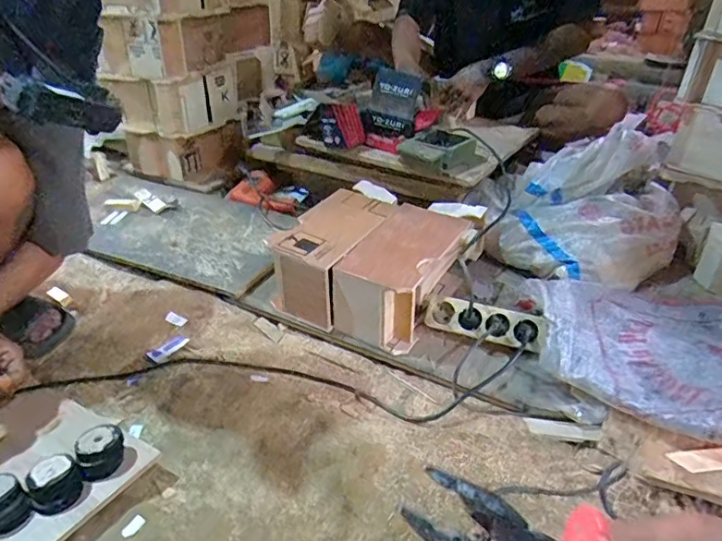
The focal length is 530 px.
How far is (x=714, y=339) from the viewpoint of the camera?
0.81m

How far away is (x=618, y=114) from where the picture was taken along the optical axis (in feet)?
3.79

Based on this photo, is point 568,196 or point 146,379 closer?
point 146,379

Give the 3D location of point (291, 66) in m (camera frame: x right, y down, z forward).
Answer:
(-0.260, -0.765, 1.978)

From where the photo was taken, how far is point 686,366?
2.346ft

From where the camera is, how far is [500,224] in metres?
1.01

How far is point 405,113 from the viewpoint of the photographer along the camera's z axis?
1066mm

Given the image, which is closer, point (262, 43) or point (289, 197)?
point (289, 197)

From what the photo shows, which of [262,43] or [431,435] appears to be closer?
[431,435]

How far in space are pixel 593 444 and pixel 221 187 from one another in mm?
1078

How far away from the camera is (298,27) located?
1.98 m

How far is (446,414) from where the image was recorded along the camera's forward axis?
2.499 feet

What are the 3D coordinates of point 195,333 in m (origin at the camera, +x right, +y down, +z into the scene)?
(-0.288, 0.110, 0.918)

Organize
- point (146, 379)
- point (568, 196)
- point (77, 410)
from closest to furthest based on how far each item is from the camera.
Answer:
point (77, 410)
point (146, 379)
point (568, 196)

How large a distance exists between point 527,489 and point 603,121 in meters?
0.88

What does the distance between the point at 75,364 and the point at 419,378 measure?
1.812 feet

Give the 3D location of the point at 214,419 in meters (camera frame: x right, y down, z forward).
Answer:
(-0.201, 0.205, 0.722)

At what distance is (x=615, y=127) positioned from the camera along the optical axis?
1087mm

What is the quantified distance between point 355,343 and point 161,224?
1.872ft

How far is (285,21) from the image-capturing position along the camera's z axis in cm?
195.7

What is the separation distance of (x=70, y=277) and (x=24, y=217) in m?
0.34

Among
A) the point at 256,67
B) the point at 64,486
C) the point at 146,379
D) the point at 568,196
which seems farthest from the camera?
the point at 256,67

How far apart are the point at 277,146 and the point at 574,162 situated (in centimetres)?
65.6
